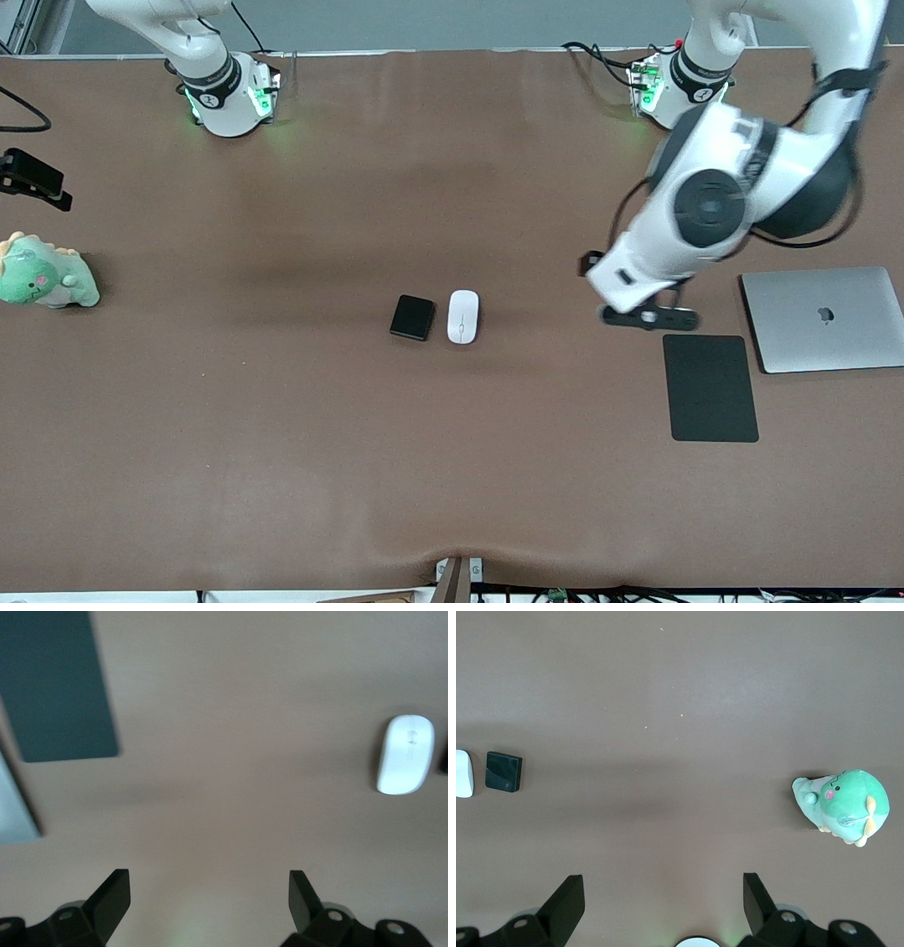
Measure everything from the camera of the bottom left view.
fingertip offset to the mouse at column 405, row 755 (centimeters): right by 24.1 / up by 8.1 / forward by 19.1
